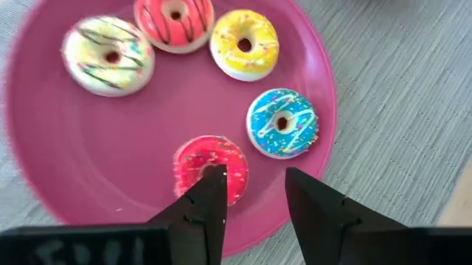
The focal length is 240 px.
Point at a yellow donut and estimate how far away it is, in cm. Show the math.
Location: (243, 24)
Endpoints: (210, 45), (278, 45)
Span in the image = 278 - 210 = 68 px
Physical span ≈ 5.2 cm
Depth = focal length * physical span / span in the image = 240 * 5.2 / 68 = 18.4 cm
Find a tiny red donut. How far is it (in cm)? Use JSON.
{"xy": [207, 151], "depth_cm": 17.2}
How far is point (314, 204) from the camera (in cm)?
7.5
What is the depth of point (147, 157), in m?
0.174
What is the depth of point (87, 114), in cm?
16.3
